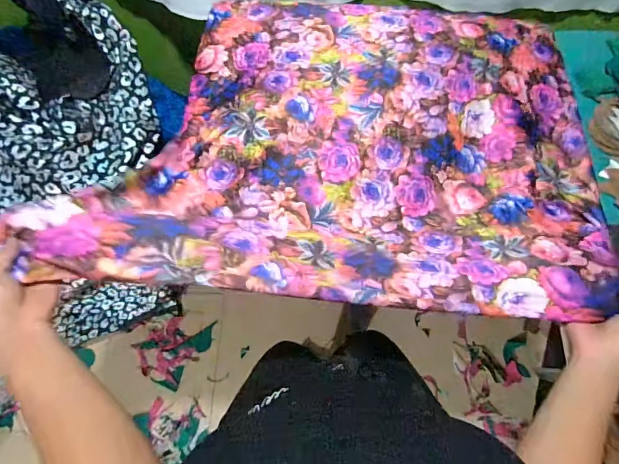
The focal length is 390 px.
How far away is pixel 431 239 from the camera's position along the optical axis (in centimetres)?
61.3

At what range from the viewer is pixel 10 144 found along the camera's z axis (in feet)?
2.378

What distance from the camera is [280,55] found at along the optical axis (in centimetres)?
71.1

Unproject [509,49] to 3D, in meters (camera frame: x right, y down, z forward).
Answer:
(0.403, -0.369, 0.731)

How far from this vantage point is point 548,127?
0.713m

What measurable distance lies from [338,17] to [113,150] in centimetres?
52.6

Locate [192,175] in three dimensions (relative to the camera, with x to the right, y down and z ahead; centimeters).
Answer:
(-19.0, -9.6, 65.4)

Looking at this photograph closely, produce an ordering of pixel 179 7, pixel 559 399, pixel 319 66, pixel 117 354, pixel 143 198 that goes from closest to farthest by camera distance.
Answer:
1. pixel 559 399
2. pixel 143 198
3. pixel 319 66
4. pixel 179 7
5. pixel 117 354

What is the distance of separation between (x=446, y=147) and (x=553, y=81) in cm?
31.0

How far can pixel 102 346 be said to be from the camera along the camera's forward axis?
1.257 meters

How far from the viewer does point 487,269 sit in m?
0.539

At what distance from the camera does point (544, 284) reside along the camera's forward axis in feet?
1.623

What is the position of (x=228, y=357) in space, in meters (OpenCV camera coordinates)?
(-0.254, 0.394, 1.315)

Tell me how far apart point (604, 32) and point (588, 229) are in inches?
28.67

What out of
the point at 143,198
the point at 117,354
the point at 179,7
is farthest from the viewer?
the point at 117,354

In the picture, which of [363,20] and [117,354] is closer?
[363,20]

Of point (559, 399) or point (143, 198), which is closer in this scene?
point (559, 399)

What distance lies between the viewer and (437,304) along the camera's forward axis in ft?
1.554

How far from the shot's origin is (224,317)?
1338 millimetres

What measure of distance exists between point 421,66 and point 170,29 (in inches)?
30.74

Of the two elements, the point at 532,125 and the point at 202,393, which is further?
the point at 202,393

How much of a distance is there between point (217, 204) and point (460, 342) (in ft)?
3.366

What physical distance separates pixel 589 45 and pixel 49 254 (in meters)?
1.237
